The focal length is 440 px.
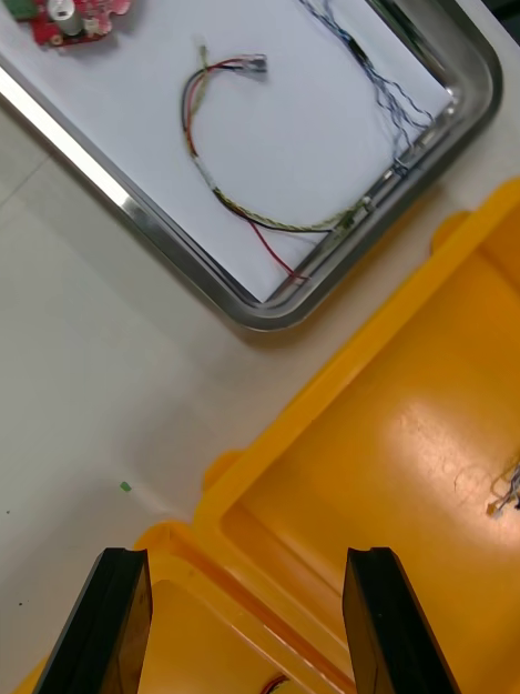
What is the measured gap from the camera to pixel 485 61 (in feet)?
1.016

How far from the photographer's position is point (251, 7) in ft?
1.003

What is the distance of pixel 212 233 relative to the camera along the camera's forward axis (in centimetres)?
30.9

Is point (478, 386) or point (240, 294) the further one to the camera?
point (478, 386)

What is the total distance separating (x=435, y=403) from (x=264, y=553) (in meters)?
0.167

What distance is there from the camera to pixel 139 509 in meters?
0.311

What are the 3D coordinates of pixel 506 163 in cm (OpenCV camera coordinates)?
(18.9, -14.1, 33.8)

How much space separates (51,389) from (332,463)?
0.679ft

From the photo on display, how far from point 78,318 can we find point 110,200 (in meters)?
0.084

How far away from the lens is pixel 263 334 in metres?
0.318

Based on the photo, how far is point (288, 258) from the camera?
31.8 centimetres

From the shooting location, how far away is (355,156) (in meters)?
0.321

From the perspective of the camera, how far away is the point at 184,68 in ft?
0.986

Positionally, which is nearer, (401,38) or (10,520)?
(10,520)

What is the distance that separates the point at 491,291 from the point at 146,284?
25.9 cm

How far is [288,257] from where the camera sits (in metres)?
0.318

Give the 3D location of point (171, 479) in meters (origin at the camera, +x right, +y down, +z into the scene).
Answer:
(-0.064, 0.095, 0.314)

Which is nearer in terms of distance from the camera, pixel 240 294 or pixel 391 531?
pixel 240 294

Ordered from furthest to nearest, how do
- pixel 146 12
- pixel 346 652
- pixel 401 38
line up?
1. pixel 401 38
2. pixel 146 12
3. pixel 346 652

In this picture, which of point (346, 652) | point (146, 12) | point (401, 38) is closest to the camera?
point (346, 652)

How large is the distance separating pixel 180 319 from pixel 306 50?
0.213 m

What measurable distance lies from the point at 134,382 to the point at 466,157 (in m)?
0.298

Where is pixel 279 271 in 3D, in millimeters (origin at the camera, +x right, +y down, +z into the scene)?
(14, -54, 317)
